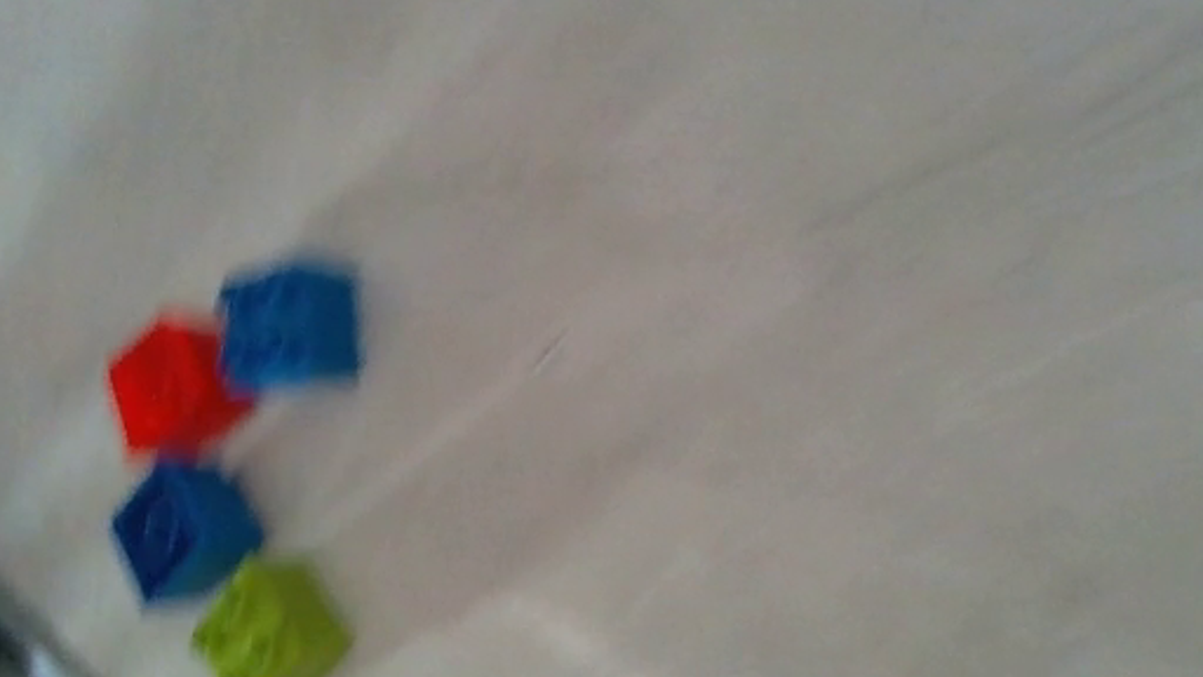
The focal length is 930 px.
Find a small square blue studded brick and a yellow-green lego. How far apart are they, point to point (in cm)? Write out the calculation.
Small square blue studded brick: at (184, 527), depth ≈ 25.6 cm
Yellow-green lego: at (271, 638), depth ≈ 23.8 cm
Difference in the image plane ≈ 4.1 cm
Depth difference = 25.6 - 23.8 = 1.8 cm
Distance = √(difference in the image plane² + depth difference²) = √(4.1² + 1.8²) = 4.5 cm
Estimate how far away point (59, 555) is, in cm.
31.6
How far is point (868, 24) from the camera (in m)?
0.19
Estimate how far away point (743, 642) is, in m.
0.20
